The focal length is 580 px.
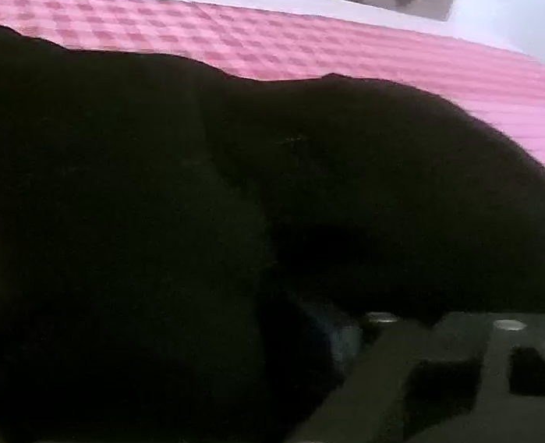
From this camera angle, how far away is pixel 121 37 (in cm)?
38.7

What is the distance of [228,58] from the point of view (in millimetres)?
411

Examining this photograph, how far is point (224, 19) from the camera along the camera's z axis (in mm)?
474

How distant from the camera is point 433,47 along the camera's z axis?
2.072ft

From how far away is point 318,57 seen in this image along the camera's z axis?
1.552ft

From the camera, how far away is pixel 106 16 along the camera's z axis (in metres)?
0.41

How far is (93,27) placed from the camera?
0.39 m

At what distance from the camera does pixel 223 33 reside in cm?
44.7
